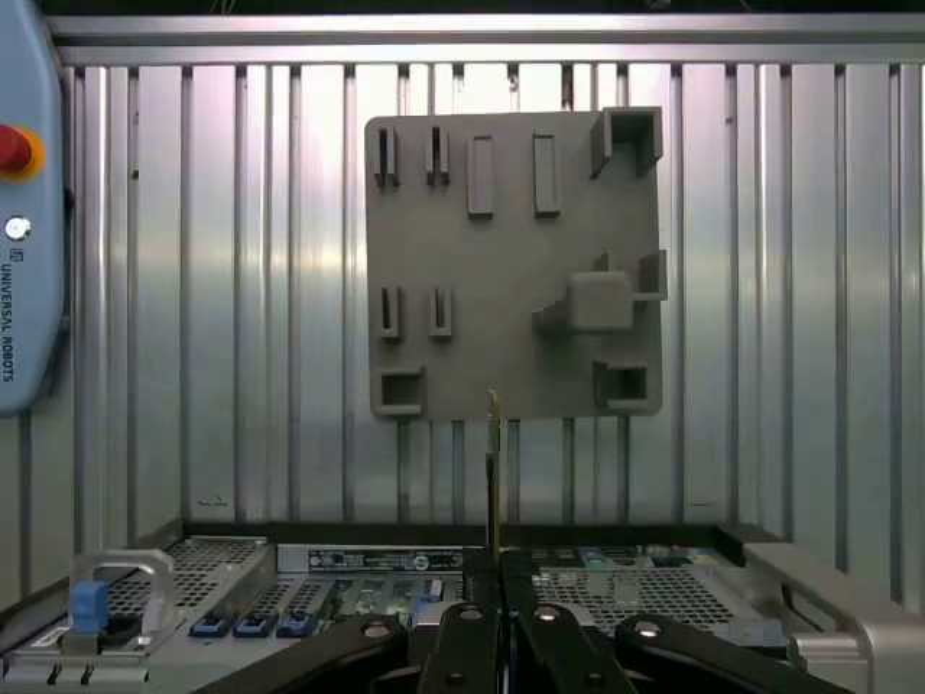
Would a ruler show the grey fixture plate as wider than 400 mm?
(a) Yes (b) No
b
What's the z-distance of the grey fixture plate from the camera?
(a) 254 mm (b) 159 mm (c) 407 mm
c
